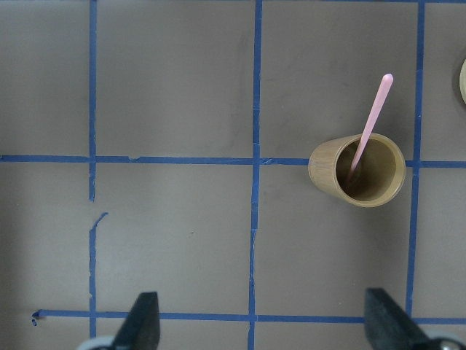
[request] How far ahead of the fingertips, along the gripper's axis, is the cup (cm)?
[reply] Around 27.3 cm forward.
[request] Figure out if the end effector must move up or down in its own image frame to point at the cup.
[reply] Move up in the image.
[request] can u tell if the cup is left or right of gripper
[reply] I'd say right.
